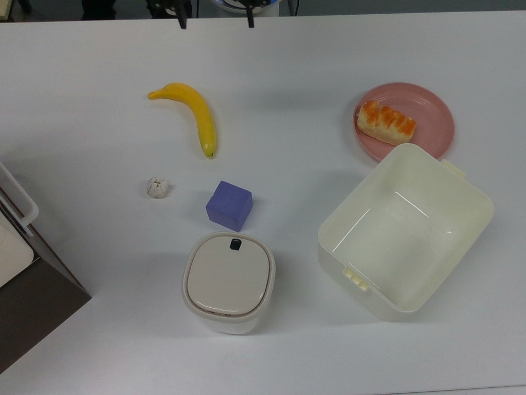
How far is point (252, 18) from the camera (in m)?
0.654
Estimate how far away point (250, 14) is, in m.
0.640
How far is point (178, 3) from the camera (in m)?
0.619
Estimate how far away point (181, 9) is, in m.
0.638
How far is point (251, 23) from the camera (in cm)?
65.9
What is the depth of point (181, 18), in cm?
64.8
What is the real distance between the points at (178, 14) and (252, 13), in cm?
9.8
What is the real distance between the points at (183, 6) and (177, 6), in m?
0.028
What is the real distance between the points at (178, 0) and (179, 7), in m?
0.029
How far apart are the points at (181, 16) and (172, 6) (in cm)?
2.2
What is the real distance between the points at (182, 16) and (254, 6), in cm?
10.0
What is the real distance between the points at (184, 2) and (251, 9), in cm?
8.4
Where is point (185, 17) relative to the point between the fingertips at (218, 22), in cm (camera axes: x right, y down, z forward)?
-4.3, -0.4, -1.0
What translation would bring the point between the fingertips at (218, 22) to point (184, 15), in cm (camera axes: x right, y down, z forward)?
-4.4, -0.4, -1.5
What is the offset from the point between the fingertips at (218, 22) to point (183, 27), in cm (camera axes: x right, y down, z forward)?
-4.7, 0.9, -0.6
